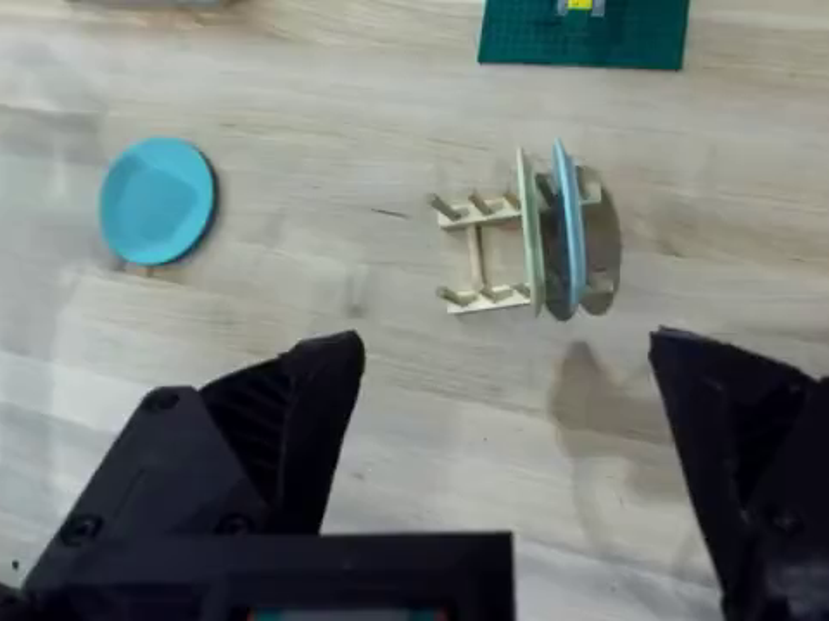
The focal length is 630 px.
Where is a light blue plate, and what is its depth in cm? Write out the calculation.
Position in the image: (159, 181)
Endpoints: (157, 138), (157, 264)
Span in the image = 264 - 138 = 126 px
Real span ≈ 11.5 cm
Distance from the camera = focal length · real span / span in the image = 630 · 11.5 / 126 = 57.5 cm
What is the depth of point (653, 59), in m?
0.480
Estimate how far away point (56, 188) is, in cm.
58.8
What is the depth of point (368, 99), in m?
0.530
